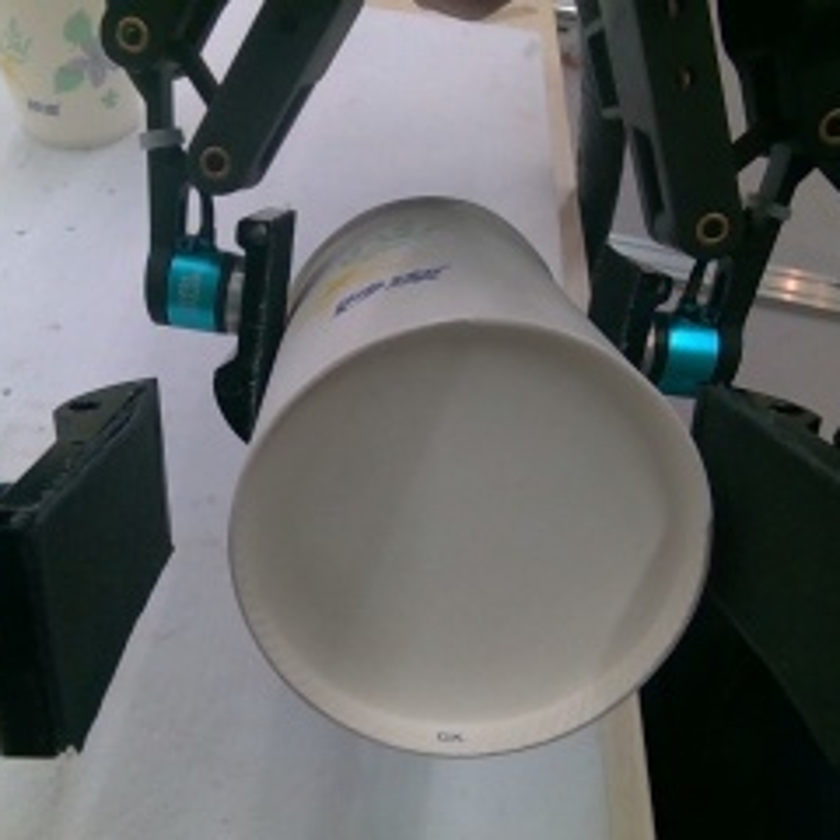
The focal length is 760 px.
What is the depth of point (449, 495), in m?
0.077
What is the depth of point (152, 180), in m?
0.125
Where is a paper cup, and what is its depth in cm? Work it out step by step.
Location: (467, 533)
Endpoints: (268, 649), (612, 351)
Apparent size = √((612 − 268)² + (649 − 351)²) = 455 px
Actual size ≈ 4.6 cm
Depth = focal length × actual size ÷ apparent size = 760 × 4.6 ÷ 455 = 7.7 cm
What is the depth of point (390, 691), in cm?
8.3
